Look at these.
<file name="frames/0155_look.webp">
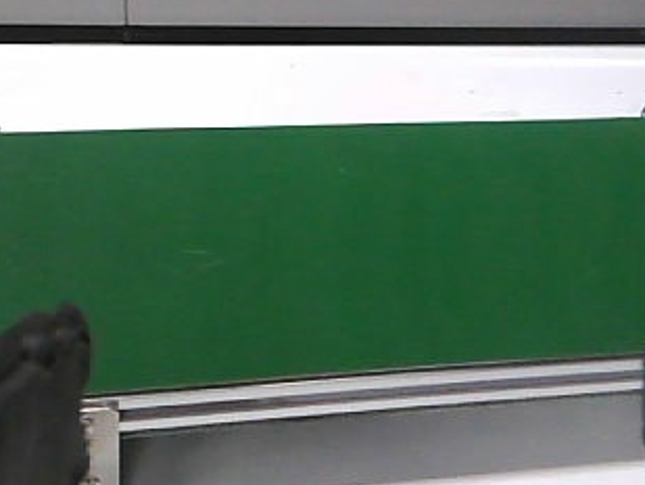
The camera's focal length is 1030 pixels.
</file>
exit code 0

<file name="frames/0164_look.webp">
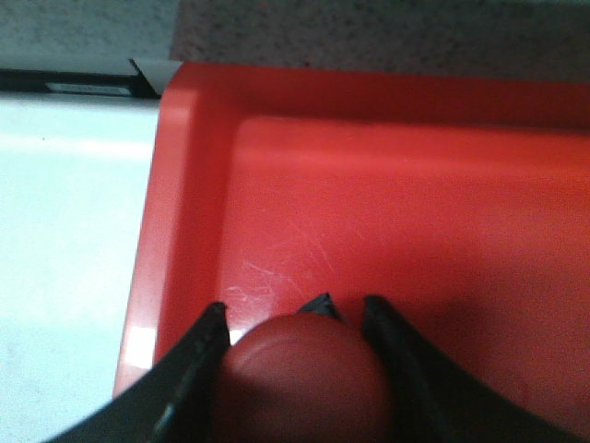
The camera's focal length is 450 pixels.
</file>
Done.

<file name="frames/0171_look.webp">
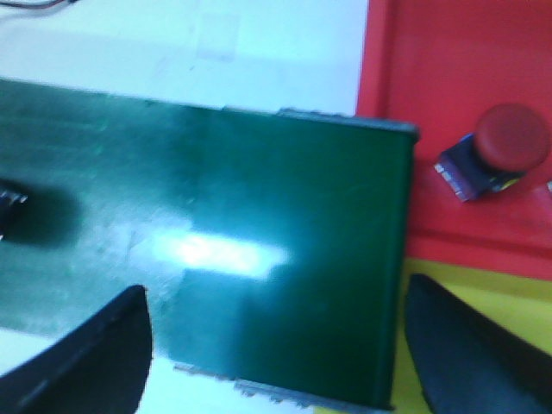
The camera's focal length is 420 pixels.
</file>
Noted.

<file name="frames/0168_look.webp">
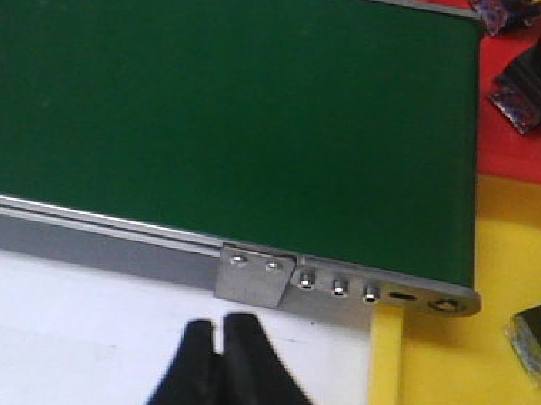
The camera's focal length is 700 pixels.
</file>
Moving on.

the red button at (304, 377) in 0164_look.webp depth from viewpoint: 9 cm
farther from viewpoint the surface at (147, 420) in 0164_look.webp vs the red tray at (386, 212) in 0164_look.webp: the red tray at (386, 212) in 0164_look.webp
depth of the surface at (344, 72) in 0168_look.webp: 35 cm
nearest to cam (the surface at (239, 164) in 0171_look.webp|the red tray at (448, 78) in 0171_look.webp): the surface at (239, 164) in 0171_look.webp
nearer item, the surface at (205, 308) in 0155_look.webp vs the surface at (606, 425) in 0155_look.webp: the surface at (205, 308) in 0155_look.webp
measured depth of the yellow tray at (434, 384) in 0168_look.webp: 35 cm
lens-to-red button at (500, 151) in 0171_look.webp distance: 22 cm
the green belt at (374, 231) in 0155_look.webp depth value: 45 cm
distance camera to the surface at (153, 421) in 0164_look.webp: 7 cm
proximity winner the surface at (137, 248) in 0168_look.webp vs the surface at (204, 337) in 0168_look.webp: the surface at (204, 337) in 0168_look.webp
